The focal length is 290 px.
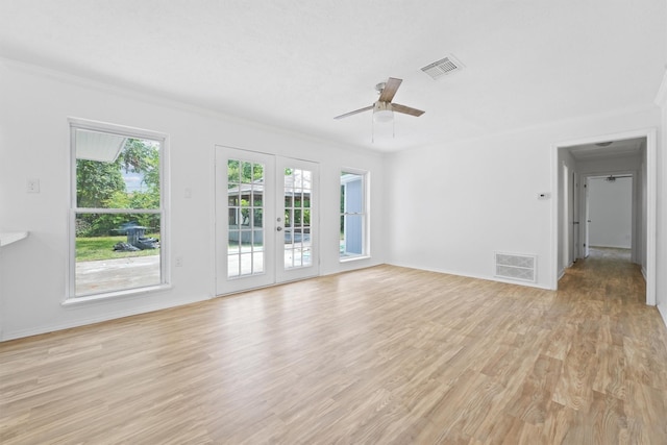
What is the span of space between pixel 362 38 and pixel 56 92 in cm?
306

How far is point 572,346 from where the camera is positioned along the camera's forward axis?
2598 mm

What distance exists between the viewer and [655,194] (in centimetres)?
369

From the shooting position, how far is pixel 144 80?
3.10m

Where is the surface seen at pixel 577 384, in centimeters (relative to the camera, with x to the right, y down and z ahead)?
(168, 111, 203)

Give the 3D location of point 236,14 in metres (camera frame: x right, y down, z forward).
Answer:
(-0.69, -1.48, 2.10)

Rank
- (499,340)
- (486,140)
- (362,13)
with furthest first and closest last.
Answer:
(486,140) → (499,340) → (362,13)

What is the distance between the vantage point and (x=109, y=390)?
77.2 inches

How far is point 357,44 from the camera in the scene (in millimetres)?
2436

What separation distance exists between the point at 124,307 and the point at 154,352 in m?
1.23

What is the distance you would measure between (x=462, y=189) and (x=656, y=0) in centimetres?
370

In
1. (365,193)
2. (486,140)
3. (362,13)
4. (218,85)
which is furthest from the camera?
(365,193)

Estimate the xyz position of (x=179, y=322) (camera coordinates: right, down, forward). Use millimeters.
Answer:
(-1647, 1072, 3158)

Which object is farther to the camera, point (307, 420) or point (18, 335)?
point (18, 335)

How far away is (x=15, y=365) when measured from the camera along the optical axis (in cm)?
228

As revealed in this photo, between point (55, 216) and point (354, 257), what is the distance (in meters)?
4.69

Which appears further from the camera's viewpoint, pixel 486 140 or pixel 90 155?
pixel 486 140

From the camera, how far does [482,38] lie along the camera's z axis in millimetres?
2324

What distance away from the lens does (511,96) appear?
3.47 m

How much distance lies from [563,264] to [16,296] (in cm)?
799

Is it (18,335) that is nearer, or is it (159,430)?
(159,430)

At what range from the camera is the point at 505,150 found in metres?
4.94

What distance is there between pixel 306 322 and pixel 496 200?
3.91m
